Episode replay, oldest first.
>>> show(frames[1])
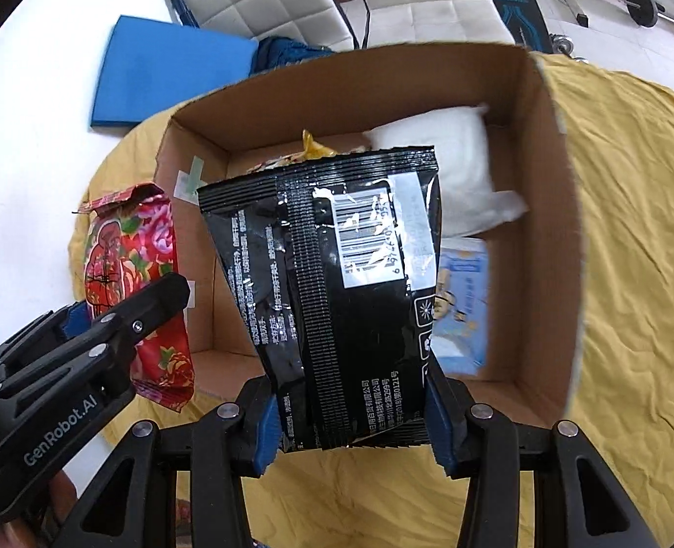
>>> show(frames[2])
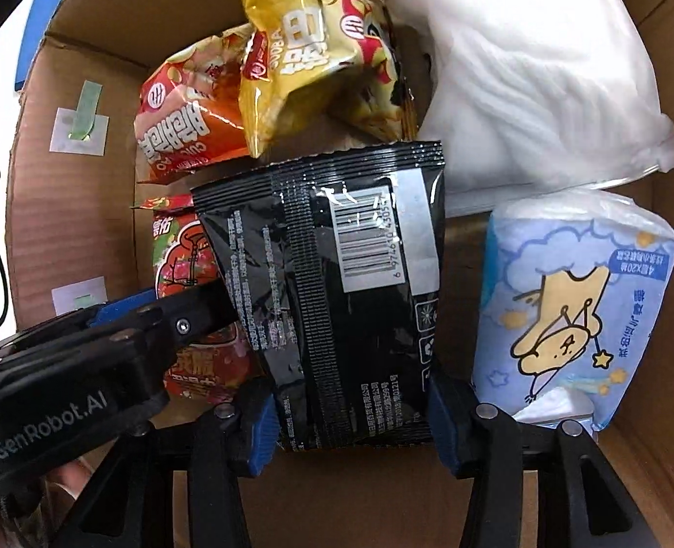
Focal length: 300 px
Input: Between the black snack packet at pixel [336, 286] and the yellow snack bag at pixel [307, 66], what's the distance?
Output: roughly 7.1 centimetres
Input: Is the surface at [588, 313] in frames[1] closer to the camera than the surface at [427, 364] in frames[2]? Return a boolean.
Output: false
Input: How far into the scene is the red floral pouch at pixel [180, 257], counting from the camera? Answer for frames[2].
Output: roughly 13.8 centimetres
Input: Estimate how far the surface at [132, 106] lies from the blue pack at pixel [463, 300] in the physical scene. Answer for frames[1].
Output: roughly 73.4 centimetres
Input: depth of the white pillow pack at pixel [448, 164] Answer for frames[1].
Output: roughly 20.6 centimetres
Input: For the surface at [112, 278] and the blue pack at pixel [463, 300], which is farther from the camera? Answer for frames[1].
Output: the blue pack at pixel [463, 300]
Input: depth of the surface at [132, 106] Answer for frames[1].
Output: roughly 47.9 centimetres
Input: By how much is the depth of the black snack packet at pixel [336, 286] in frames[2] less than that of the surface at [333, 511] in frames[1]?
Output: 19.1 centimetres
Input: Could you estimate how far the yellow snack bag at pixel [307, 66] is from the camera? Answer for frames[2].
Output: roughly 8.0 centimetres
